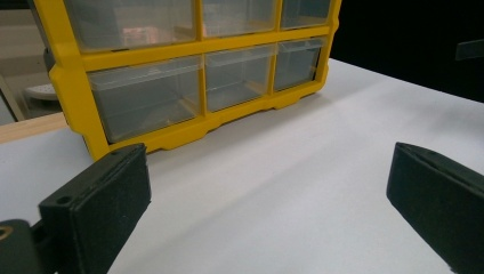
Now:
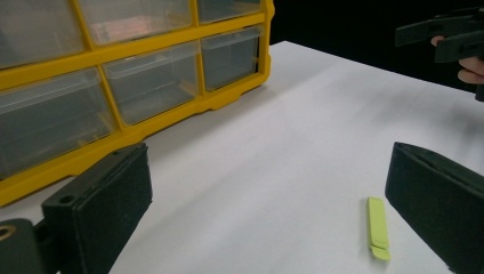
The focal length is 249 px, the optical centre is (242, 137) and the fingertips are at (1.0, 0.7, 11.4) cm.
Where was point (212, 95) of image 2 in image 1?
[277, 95]
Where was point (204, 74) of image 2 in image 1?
[275, 75]
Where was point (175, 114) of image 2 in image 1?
[246, 108]
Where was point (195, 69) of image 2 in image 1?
[268, 69]
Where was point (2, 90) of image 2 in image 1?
[133, 65]
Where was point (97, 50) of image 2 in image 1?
[205, 41]
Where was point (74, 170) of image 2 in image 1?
[165, 144]
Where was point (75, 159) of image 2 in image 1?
[164, 135]
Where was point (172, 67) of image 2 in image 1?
[243, 68]
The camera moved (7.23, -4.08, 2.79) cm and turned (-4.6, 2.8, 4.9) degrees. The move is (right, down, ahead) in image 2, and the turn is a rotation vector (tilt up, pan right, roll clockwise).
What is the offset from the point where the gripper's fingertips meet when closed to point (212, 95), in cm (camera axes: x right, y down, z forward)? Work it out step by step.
In image 1: (277, 95)
Lens distortion: small
Corrected for the turn = (277, 95) rotated by (4.6, -2.8, -4.9) degrees = (261, 72)
Disparity in x = 261 - 212 = 49 px
Pixels from centre = 261 - 242 = 19 px
Depth = (focal length * move right - pixels from centre * move ahead) / disparity = (249 * 7.23 - 19 * 2.79) / 49 = (1800.27 - 53.01) / 49 = 1747.26 / 49 = 35.7 cm
Right of the camera = (x - centre x) * depth / focal length = (212 - 242) * 35.7 / 249 = -4.3 cm
Down from the camera = (y - centre y) * depth / focal length = (95 - 137) * 35.7 / 249 = -6.0 cm
From the fingertips = (right, down, depth) - fingertips = (-4.3, -6.0, 35.7) - (1.0, 0.7, 11.4) = (-5.3, -6.7, 24.3) cm
Between the fingers? no
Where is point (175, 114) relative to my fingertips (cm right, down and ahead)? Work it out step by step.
In image 1: (246, 108)
Lens distortion: small
Corrected for the turn = (246, 108) rotated by (4.6, -2.8, -4.9) degrees = (230, 88)
Disparity in x = 230 - 175 = 55 px
Pixels from centre = 230 - 242 = -12 px
Depth = (focal length * move right - pixels from centre * move ahead) / disparity = (249 * 7.23 - (-12) * 2.79) / 55 = (1800.27 - (-33.48)) / 55 = 1833.75 / 55 = 33.3 cm
Right of the camera = (x - centre x) * depth / focal length = (175 - 242) * 33.3 / 249 = -9.0 cm
Down from the camera = (y - centre y) * depth / focal length = (114 - 137) * 33.3 / 249 = -3.1 cm
From the fingertips = (right, down, depth) - fingertips = (-9.0, -3.1, 33.3) - (1.0, 0.7, 11.4) = (-10.0, -3.8, 21.9) cm
Between the fingers? no
